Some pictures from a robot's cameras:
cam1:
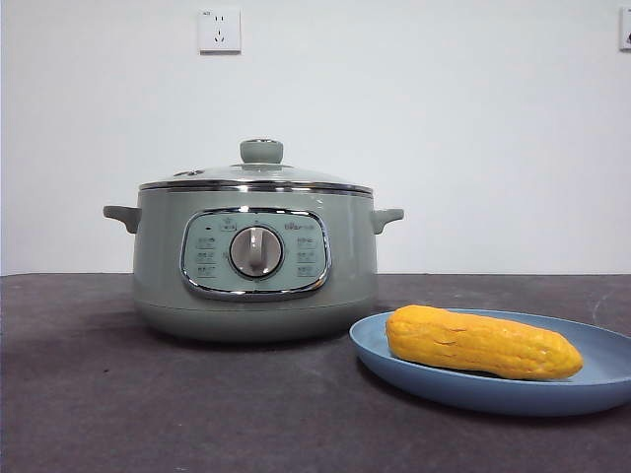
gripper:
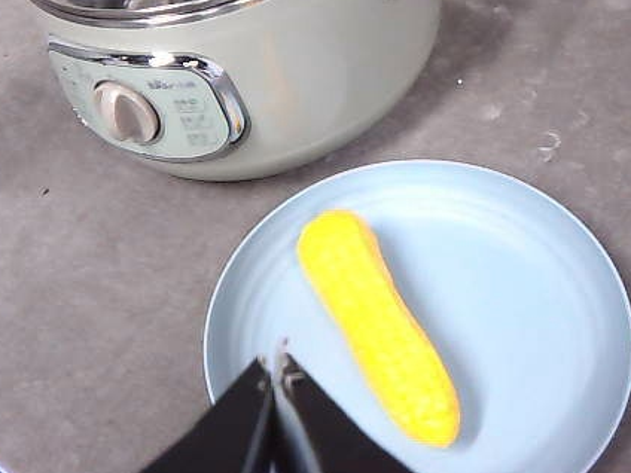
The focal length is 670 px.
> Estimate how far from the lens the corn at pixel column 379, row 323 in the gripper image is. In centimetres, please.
Approximately 32.2 cm.
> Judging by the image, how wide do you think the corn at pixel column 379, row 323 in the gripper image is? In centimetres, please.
Around 3.4 cm, I'd say.
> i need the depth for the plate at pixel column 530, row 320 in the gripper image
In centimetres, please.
Close to 33.1 cm.
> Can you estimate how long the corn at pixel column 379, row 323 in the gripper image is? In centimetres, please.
Somewhere around 12.9 cm.
